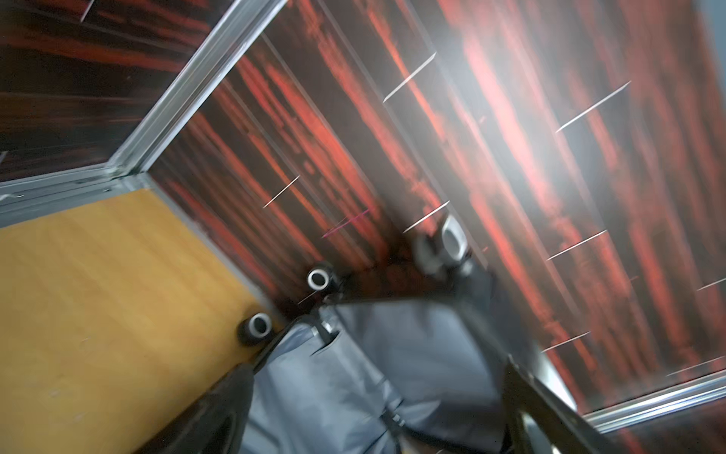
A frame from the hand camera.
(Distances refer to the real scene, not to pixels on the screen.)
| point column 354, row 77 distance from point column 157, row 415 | 589 millimetres |
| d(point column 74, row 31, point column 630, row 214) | 889 millimetres |
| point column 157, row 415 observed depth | 379 millimetres |
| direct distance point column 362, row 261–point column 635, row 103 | 547 millimetres |
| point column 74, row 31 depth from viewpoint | 299 millimetres |
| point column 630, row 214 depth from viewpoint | 480 millimetres |
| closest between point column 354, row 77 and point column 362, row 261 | point column 354, row 77 |
